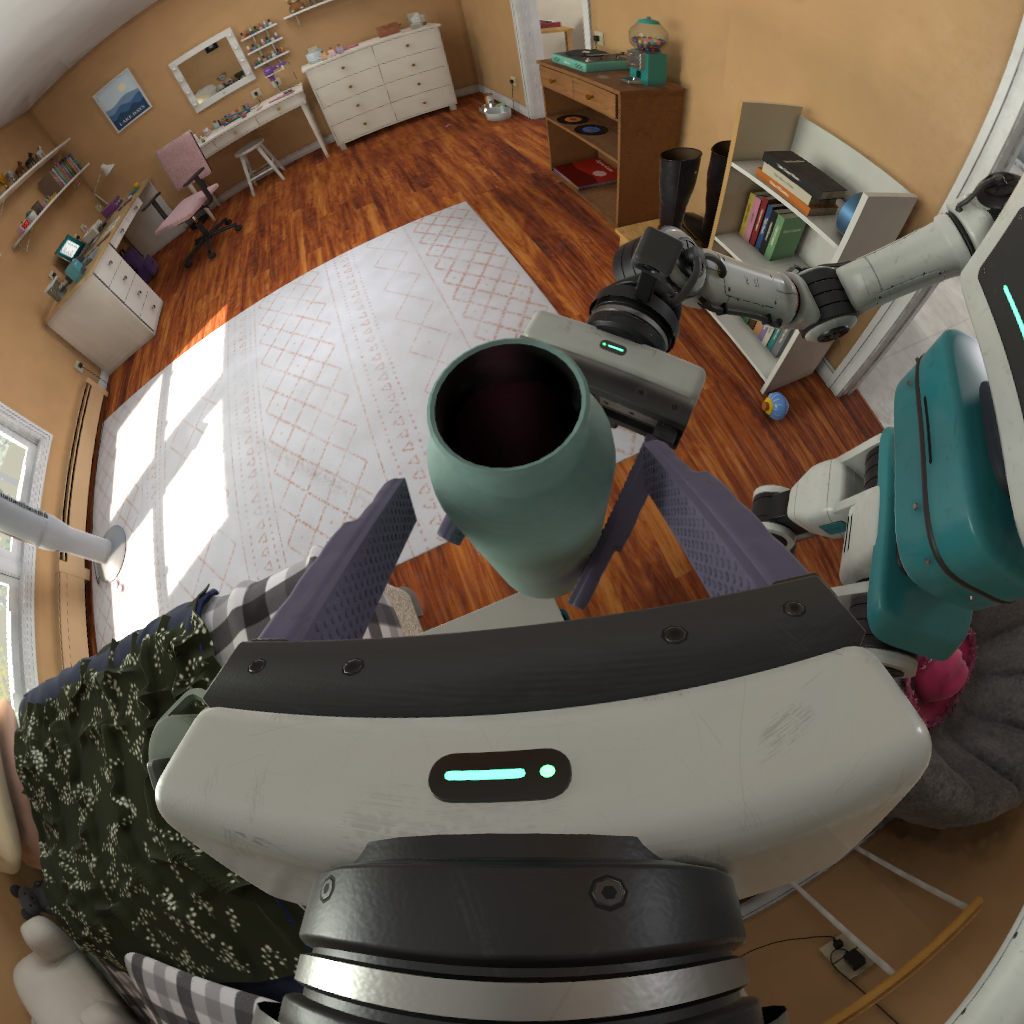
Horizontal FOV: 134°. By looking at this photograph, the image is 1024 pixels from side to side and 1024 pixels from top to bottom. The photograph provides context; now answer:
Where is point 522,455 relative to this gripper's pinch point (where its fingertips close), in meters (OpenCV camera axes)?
(0.000, -0.023, 0.079)

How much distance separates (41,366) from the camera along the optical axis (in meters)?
1.50

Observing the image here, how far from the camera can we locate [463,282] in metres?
1.79

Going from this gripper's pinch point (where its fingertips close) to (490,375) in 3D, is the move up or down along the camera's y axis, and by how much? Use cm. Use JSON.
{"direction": "up", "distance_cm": 4.4}

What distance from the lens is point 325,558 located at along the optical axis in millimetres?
142

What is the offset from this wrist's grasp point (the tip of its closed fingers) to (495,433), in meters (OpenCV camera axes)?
(-0.016, -0.031, 0.041)

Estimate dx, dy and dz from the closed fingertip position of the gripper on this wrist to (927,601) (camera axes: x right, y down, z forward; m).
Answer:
(0.536, 0.131, 0.171)

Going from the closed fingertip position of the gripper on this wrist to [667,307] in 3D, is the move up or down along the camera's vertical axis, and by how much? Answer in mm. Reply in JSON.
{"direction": "up", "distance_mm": 129}

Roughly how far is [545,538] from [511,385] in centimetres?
8.2

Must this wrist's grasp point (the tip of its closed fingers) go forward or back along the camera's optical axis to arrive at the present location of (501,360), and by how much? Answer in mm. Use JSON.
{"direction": "back", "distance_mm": 36}

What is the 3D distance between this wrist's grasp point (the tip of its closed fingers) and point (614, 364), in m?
0.12

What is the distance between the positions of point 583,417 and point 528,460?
149 millimetres

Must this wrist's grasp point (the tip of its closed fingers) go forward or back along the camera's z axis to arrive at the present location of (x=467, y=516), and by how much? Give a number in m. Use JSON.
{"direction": "back", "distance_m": 0.031}

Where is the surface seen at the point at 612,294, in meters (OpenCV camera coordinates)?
(0.070, -0.152, 0.274)

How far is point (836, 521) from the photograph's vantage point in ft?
2.09

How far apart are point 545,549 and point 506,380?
8.3 centimetres

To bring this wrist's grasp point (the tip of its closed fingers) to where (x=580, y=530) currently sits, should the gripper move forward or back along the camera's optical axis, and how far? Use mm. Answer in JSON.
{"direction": "back", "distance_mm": 20}

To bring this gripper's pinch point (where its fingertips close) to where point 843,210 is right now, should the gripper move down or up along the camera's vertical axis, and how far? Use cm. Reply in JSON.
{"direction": "up", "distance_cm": 76.0}

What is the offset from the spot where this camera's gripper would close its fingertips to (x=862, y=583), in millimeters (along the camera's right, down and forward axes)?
(509, 119, 285)

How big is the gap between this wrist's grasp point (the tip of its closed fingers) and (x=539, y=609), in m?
0.22
